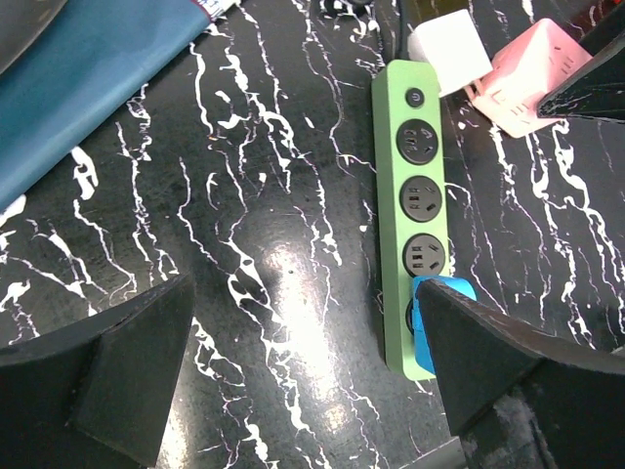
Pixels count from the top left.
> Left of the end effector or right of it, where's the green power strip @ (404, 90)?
right
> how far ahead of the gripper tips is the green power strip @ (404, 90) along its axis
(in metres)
0.199 m
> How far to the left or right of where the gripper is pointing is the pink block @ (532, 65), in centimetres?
right: 17.3 cm
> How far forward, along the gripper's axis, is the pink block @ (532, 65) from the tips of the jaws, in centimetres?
21.4 cm
